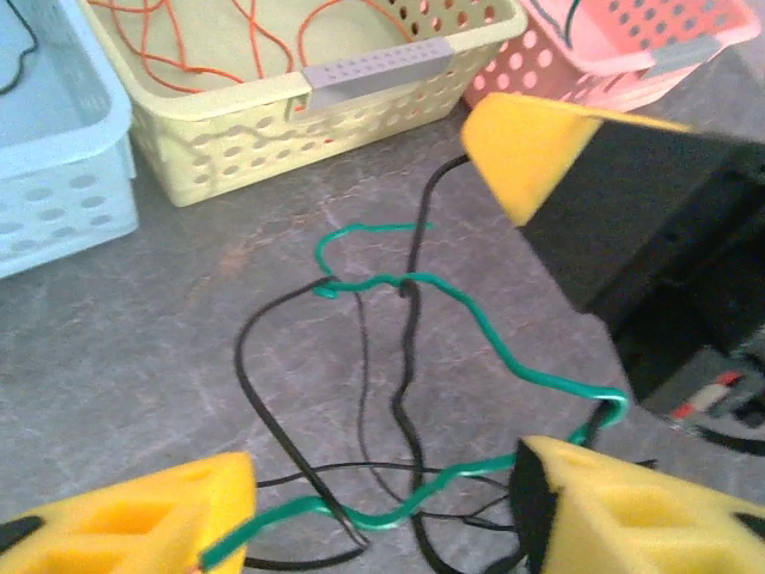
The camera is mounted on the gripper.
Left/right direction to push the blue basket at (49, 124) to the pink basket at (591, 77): right.
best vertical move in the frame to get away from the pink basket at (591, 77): down
